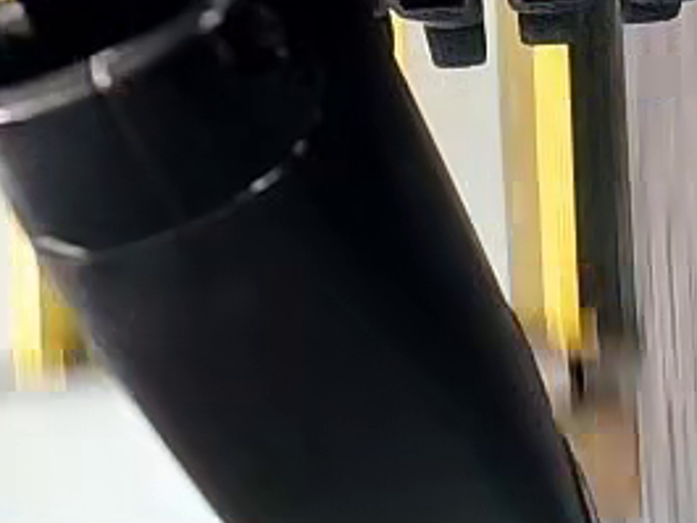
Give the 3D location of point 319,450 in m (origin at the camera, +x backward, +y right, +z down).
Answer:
(-0.070, -0.003, 0.017)

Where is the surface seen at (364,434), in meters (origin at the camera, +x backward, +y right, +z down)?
(-0.070, 0.001, 0.015)

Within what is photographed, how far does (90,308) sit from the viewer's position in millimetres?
63

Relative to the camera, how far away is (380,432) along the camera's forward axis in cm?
7.0

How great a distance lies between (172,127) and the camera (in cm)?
5.6

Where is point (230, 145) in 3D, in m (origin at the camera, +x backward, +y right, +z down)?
(-0.057, -0.008, -0.008)

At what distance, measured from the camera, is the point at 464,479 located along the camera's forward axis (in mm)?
75

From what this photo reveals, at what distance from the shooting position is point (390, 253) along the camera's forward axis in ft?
0.208

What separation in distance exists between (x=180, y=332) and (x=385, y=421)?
1.9cm

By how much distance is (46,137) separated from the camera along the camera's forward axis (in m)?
0.056

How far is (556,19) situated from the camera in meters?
0.143

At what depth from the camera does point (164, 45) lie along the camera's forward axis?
0.054 meters

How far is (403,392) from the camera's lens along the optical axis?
2.70 inches
